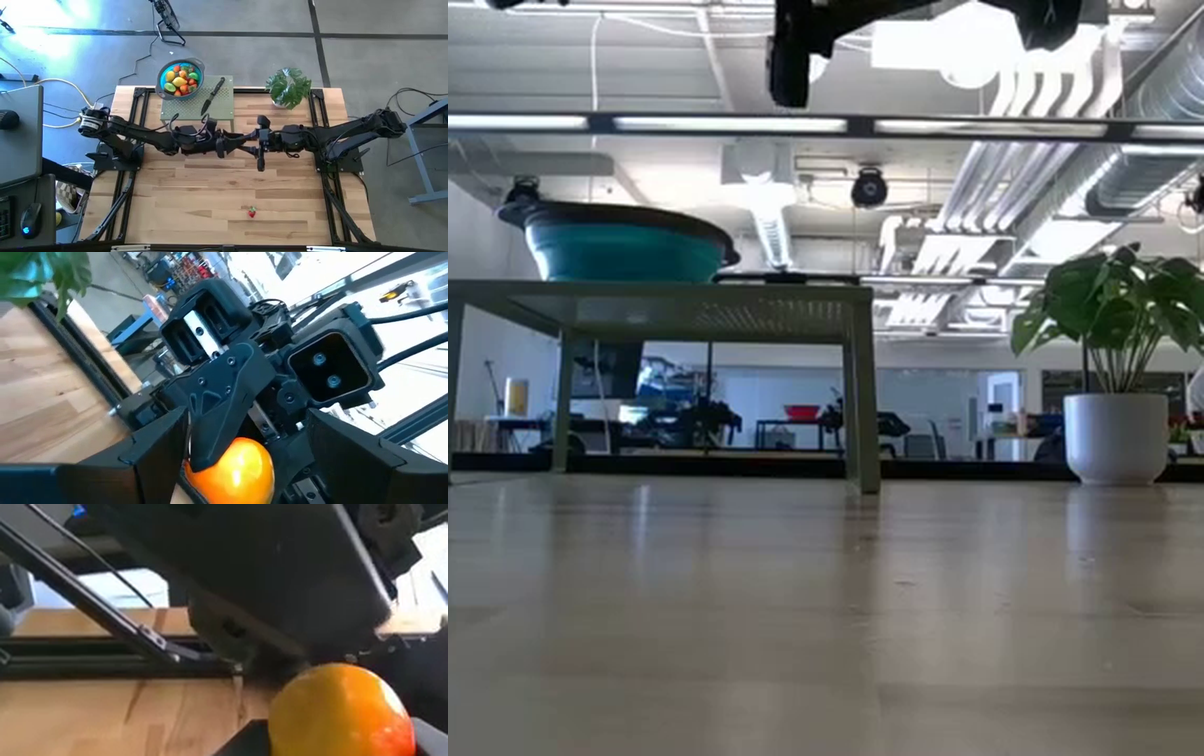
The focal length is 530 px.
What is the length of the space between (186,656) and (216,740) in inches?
5.12

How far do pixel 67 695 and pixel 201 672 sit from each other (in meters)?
0.153

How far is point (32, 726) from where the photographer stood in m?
0.573

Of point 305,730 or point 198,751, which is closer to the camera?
point 305,730

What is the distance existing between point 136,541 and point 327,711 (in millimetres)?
50

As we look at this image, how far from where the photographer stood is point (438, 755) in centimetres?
8.1

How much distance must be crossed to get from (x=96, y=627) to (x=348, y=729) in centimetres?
67.6

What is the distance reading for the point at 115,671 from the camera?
2.117 ft

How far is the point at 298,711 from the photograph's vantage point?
0.287 ft

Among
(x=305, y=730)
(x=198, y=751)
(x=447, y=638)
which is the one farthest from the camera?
(x=198, y=751)

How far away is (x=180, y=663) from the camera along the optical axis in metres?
0.635

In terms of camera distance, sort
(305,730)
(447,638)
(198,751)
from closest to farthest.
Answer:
(305,730)
(447,638)
(198,751)

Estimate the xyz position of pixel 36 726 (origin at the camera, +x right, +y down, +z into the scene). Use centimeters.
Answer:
(-19.3, 10.1, 57.3)

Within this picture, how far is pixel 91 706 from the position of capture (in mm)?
601

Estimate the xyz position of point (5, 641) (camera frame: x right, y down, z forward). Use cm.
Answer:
(-26.5, 1.6, 68.3)

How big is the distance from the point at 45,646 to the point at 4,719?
0.124 m

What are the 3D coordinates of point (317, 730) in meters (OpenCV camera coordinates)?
(0.015, 0.016, 0.082)

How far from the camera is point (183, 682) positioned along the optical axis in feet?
2.085

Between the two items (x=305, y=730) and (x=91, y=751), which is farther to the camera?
(x=91, y=751)

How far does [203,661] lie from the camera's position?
635mm

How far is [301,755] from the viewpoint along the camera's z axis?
0.082 metres
